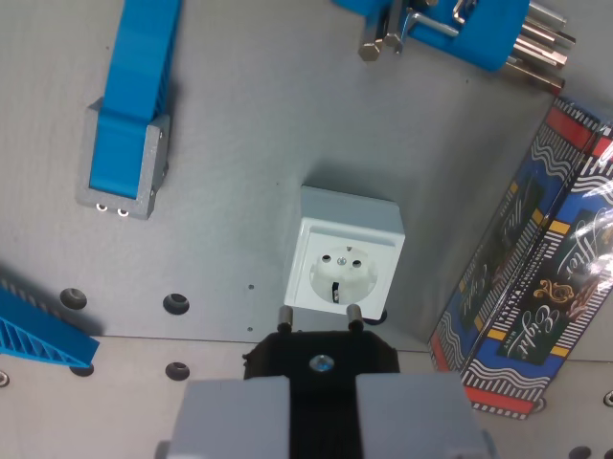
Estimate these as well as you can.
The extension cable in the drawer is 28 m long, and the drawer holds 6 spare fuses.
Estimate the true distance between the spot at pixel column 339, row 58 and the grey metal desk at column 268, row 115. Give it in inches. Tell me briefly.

~2.1 inches

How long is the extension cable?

28 m

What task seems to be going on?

Possibly reaching for the white socket.

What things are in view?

A white power socket, a patterned box, a blue strip in a grey metal bracket, a blue holder with metal pieces, a blue ribbed part and a gripper.

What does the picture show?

A black and grey gripper is over a grey metal surface with a white power socket, blue parts, metal pieces and a patterned box around it.

